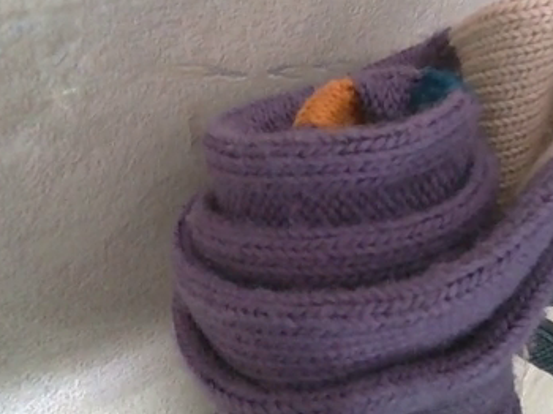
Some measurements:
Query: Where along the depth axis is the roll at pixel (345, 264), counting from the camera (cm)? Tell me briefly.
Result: 6.6 cm.
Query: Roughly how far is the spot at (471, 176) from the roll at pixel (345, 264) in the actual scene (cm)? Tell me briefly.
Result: 2.1 cm
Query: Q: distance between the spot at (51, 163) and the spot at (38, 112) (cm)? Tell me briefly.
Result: Straight line: 0.7 cm.
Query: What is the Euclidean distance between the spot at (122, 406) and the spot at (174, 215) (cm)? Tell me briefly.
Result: Around 3.6 cm, point to point.
